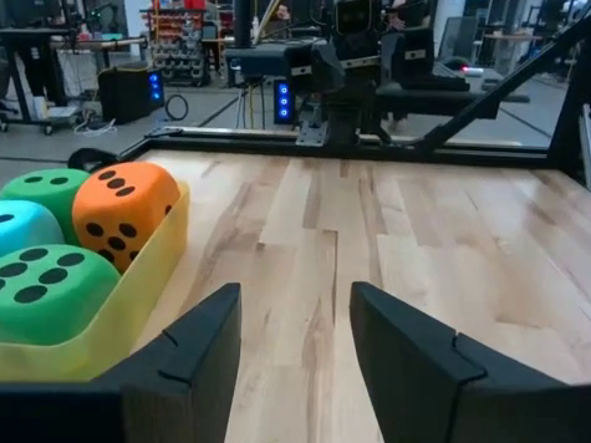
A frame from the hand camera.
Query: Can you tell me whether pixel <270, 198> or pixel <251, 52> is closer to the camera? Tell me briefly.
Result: Closer: pixel <270, 198>
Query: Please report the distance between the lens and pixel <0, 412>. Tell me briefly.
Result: Close to 3.2 cm.
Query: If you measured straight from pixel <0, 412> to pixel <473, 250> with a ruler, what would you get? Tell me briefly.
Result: roughly 47.3 cm
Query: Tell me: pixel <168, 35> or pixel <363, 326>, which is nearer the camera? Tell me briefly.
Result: Pixel <363, 326> is nearer the lens.
